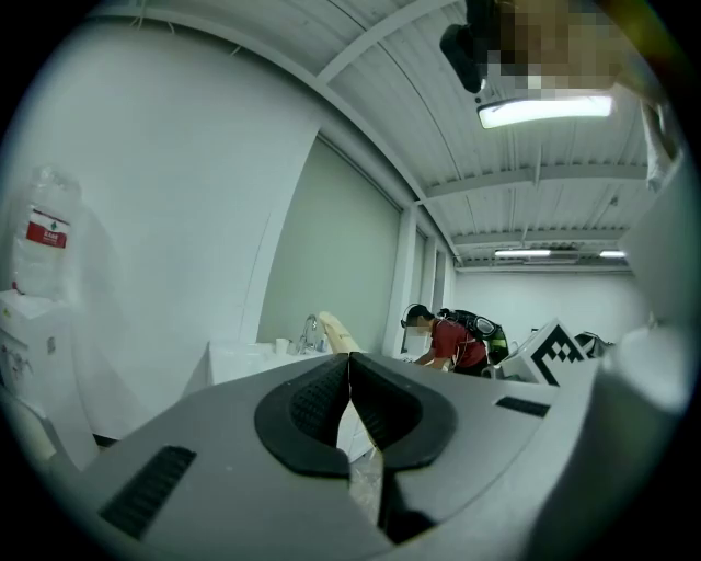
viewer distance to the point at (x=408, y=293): 1.99 meters
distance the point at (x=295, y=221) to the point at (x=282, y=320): 0.68 meters
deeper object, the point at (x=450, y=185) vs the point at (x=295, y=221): the point at (x=450, y=185)
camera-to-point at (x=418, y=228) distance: 2.59 meters
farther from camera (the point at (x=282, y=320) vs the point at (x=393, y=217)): the point at (x=393, y=217)
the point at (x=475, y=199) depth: 1.94 meters
